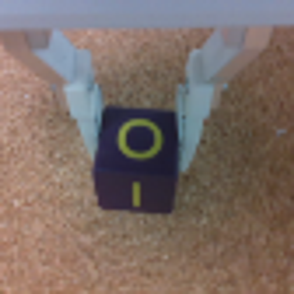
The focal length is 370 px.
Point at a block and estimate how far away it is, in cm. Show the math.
Position in the image: (134, 169)
Endpoints: (96, 161), (176, 161)
Span in pixels = 176 − 96 = 80 px
Physical span ≈ 3.5 cm
Depth = focal length × physical span ÷ span in pixels = 370 × 3.5 ÷ 80 = 16.2 cm
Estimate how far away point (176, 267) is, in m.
0.191
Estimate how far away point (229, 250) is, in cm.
19.4
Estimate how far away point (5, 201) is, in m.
0.211
